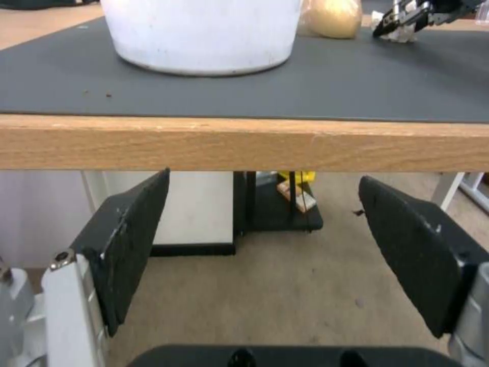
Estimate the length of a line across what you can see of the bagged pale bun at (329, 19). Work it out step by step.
Real span ≈ 8.6 cm
Edge pixels: (304, 19), (361, 19)
Span in the image = 361 − 304 = 57 px
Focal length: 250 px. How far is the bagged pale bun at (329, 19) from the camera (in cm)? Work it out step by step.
Distance = focal length × real span / span in the image = 250 × 8.6 / 57 = 37.7 cm
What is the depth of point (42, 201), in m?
0.94
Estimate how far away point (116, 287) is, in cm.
8.1
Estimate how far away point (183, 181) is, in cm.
99.3
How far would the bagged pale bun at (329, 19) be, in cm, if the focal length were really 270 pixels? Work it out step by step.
Distance = focal length × real span / span in the image = 270 × 8.6 / 57 = 40.7 cm
